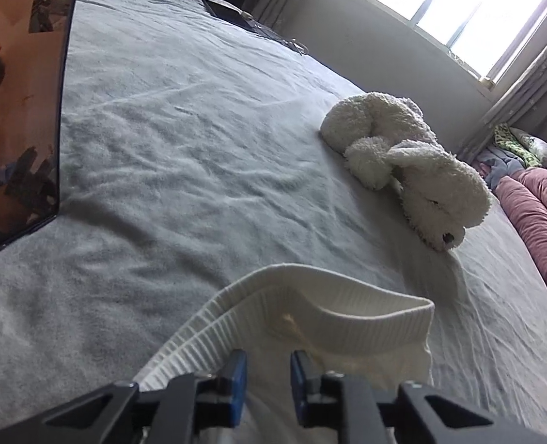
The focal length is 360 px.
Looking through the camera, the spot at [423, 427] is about seven centimetres away.
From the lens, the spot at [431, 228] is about forty-three centimetres away.
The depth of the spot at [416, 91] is two hundred twenty-three centimetres.
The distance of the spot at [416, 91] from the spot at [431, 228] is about two hundred seventeen centimetres.
